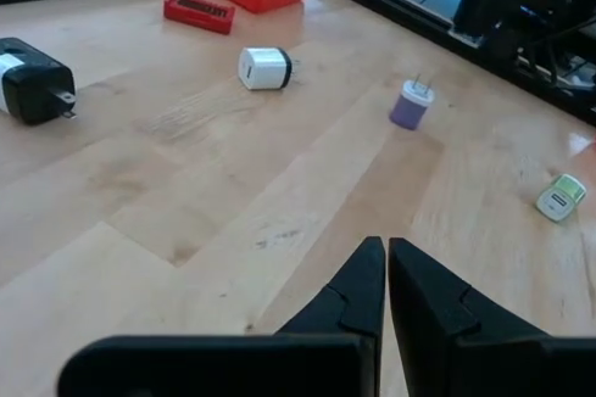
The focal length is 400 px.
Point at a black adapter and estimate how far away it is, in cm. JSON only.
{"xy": [18, 78], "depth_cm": 20.3}
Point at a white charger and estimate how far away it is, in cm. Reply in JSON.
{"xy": [265, 68], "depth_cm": 31.6}
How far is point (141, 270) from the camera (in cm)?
18.2
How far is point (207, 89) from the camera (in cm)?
30.7
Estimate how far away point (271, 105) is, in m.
0.322
